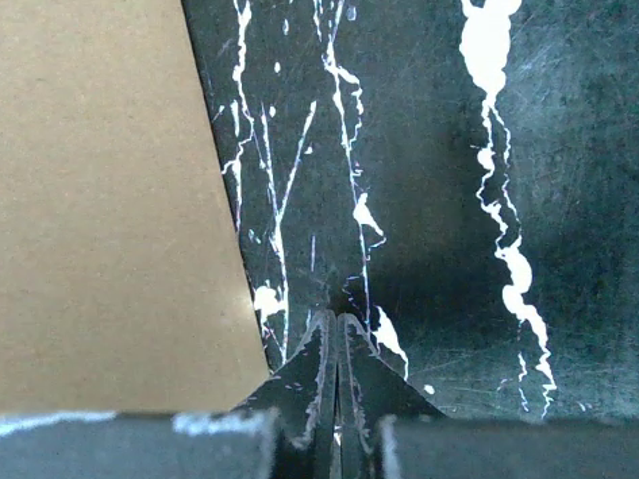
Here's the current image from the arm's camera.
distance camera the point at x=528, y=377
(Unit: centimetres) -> 12.6 centimetres.
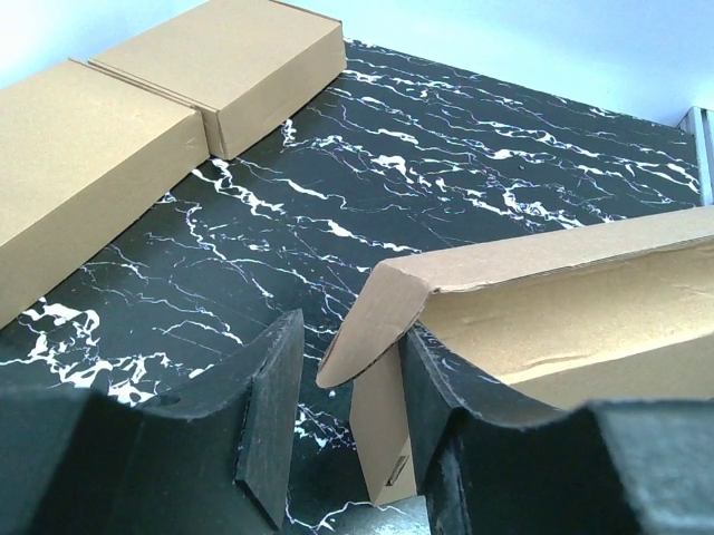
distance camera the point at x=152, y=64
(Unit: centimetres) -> 48.3 centimetres.
